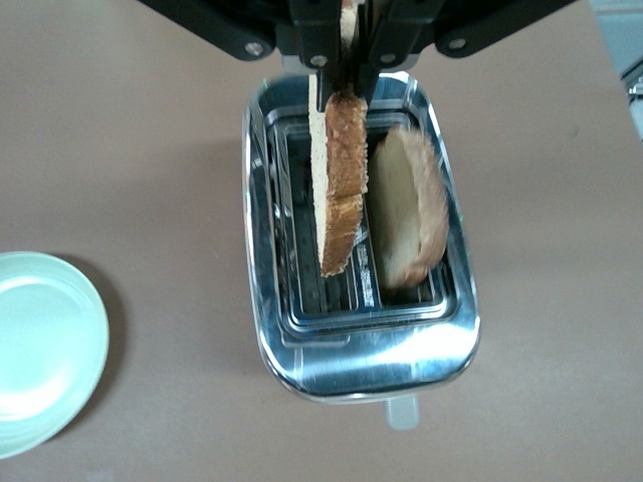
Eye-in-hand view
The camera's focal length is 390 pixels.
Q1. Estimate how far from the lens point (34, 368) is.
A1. 0.40 metres.

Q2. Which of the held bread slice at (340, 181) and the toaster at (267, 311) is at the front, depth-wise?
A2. The held bread slice.

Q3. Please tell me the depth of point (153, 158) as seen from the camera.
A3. 0.48 metres.

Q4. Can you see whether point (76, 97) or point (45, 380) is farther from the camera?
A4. Point (76, 97).

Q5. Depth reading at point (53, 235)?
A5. 0.44 metres.

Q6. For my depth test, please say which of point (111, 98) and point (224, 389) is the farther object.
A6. Point (111, 98).

